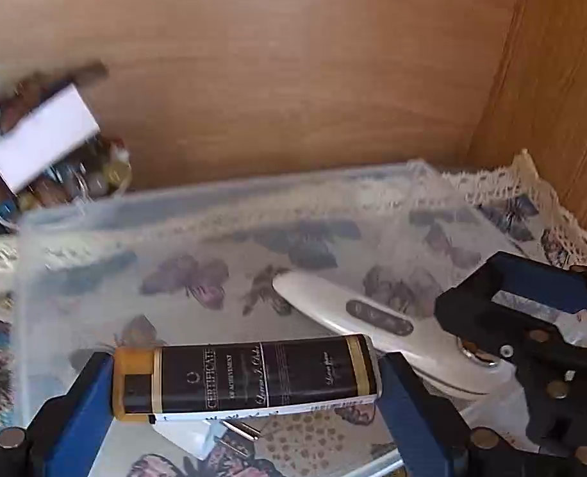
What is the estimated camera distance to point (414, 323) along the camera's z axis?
21.6 centimetres

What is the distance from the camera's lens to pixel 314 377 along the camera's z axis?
10.8 cm

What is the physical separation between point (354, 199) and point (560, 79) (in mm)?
274

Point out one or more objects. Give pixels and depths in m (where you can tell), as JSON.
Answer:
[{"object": "white thermometer", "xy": [345, 313], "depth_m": 0.222}, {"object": "clear plastic box", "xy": [95, 220]}]

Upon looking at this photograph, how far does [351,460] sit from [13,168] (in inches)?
10.06

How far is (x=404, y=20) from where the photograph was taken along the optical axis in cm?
32.3

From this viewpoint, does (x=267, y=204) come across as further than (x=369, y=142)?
No

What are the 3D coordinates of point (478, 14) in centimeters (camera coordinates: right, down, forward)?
(20.5, -24.1, 34.2)

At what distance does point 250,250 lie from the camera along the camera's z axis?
27.4 centimetres

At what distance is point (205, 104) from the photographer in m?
0.309

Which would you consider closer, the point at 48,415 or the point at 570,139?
the point at 48,415

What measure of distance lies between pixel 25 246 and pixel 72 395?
10.0cm

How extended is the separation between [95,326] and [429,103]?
0.388 m

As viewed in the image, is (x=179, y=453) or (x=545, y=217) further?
(x=545, y=217)

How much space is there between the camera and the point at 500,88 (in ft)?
1.320

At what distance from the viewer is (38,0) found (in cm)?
19.6

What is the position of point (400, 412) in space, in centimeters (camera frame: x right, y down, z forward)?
(2.9, 4.5, 9.4)

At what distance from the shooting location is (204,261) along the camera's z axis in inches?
10.16
